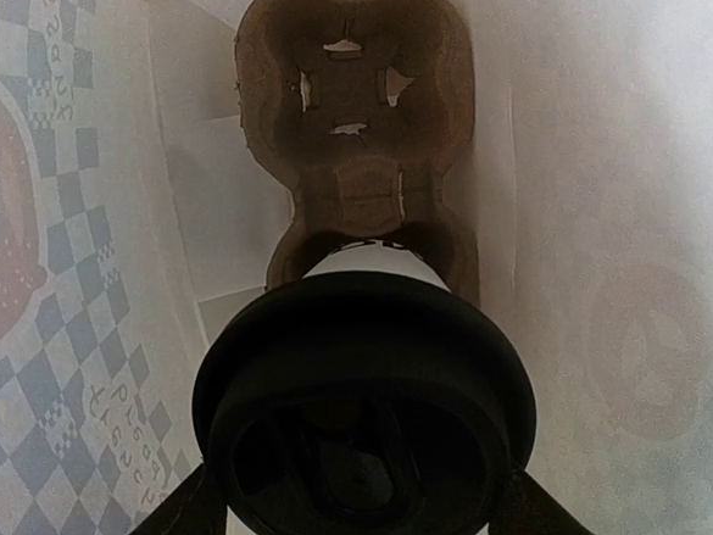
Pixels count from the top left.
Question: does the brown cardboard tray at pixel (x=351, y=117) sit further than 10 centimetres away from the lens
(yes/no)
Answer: Yes.

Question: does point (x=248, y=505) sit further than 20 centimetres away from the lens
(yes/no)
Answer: No.

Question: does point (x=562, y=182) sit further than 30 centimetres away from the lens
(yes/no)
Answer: No.

